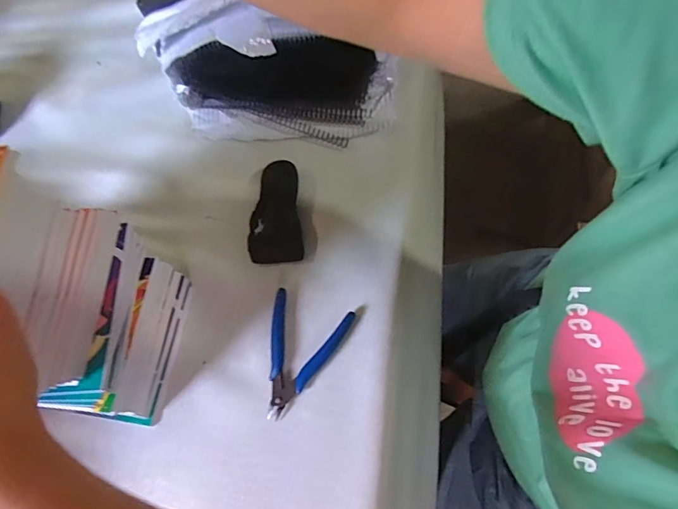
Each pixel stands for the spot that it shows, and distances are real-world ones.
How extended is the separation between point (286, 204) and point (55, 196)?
1.035 ft

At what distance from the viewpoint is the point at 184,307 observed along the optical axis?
482mm

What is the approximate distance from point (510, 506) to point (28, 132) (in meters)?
0.780

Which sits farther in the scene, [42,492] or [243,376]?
[243,376]

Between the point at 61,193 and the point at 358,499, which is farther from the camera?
the point at 61,193

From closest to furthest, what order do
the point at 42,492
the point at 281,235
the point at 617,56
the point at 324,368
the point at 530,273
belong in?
1. the point at 42,492
2. the point at 617,56
3. the point at 324,368
4. the point at 281,235
5. the point at 530,273

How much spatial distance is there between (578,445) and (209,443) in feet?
1.068

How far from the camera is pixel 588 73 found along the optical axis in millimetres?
206

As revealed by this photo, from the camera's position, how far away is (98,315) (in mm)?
371

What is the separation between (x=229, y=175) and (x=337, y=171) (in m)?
0.147

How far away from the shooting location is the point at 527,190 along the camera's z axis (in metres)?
1.151

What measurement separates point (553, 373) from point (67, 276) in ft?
1.223

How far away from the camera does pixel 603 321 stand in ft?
0.869

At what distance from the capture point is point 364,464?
395 mm

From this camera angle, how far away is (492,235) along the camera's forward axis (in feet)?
4.122

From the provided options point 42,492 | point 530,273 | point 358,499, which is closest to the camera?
point 42,492

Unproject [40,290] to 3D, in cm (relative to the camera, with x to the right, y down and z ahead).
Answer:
(-21.7, 2.6, 32.2)

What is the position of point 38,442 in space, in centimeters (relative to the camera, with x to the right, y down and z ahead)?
(-11.6, 7.2, 17.1)

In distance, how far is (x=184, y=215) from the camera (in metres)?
0.528

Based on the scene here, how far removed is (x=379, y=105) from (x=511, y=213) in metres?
0.792

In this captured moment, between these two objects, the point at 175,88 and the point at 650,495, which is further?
the point at 175,88

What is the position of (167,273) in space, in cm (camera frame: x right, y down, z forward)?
(-17.6, 1.9, 45.4)

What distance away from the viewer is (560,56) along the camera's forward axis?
0.677 feet
